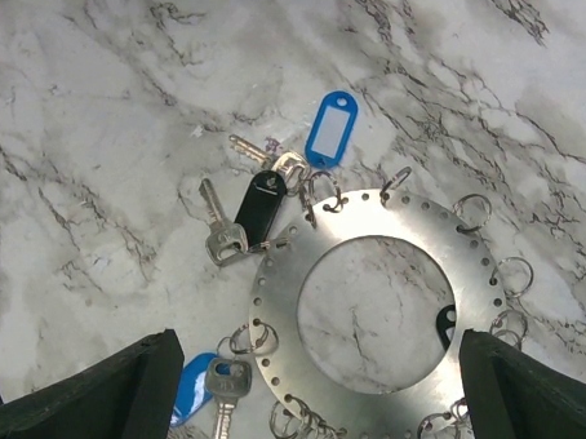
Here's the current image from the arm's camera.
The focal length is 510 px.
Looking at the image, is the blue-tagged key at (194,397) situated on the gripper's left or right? Left.
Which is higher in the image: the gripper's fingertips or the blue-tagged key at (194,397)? The gripper's fingertips.
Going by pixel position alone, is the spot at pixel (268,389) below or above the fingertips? Below.
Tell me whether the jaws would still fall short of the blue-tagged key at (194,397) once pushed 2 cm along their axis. Yes.
